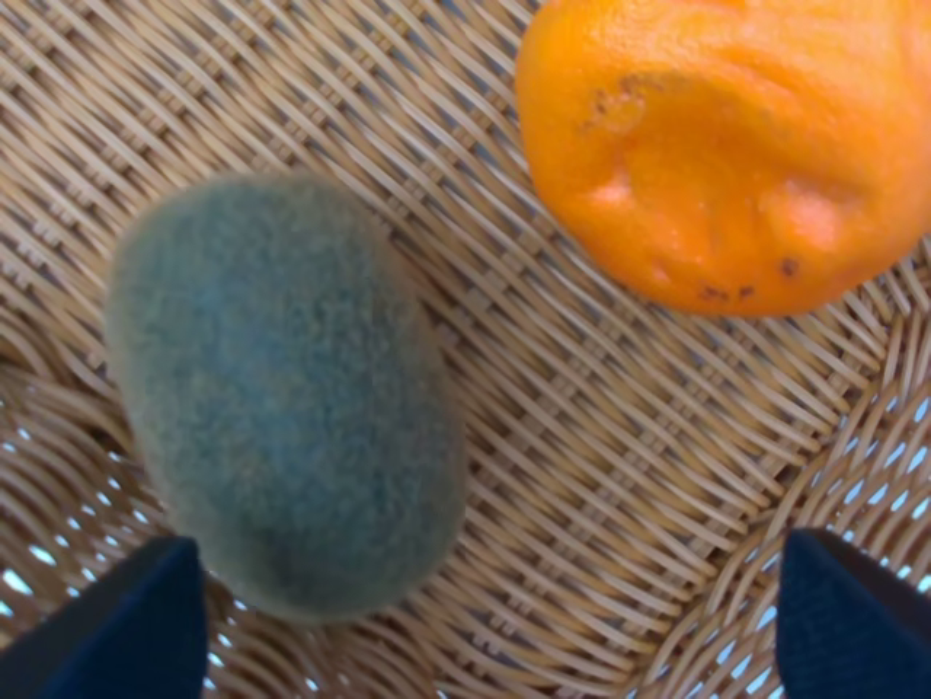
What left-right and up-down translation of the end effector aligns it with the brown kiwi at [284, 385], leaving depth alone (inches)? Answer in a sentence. Depth aside, aligning with the brown kiwi at [284, 385] needs a move of 1.1 inches to the left and 1.0 inches up.
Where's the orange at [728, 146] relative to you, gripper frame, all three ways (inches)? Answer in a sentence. The move that takes the tool tip to the orange at [728, 146], in its own frame, is 1.4 inches to the right, 2.0 inches up and 1.1 inches forward.
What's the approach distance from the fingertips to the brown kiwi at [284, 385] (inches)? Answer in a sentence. Counting only the direction the gripper points, the brown kiwi at [284, 385] is ahead of the jaw tips by 0.3 inches.
